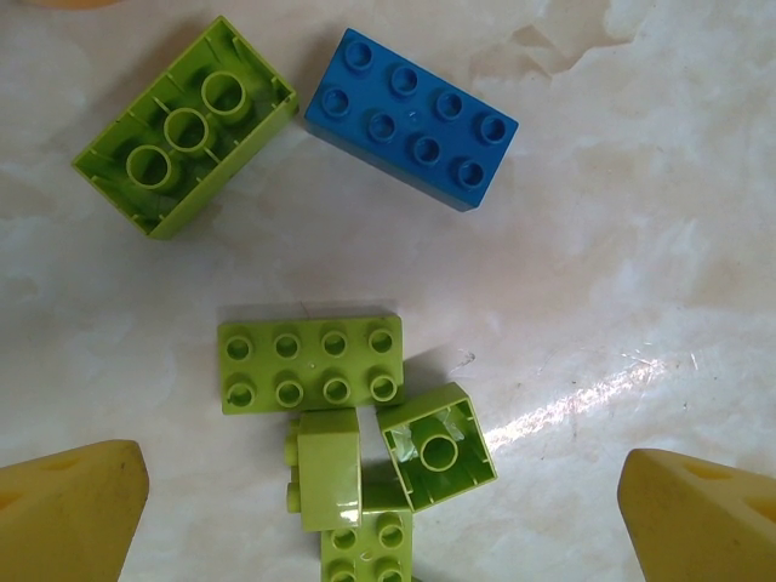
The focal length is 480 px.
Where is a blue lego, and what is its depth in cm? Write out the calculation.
Position in the image: (410, 118)
Edges: (323, 77), (497, 167)
Apparent size = √((497 - 323)² + (167 - 77)²) = 196 px
True size ≈ 6.2 cm
Distance from the camera = focal length × true size / apparent size = 480 × 6.2 / 196 = 15.2 cm
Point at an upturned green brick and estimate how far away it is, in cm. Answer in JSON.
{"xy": [182, 127], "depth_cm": 14.8}
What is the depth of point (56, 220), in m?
0.16
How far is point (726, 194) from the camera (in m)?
0.19
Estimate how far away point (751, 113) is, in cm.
18.4
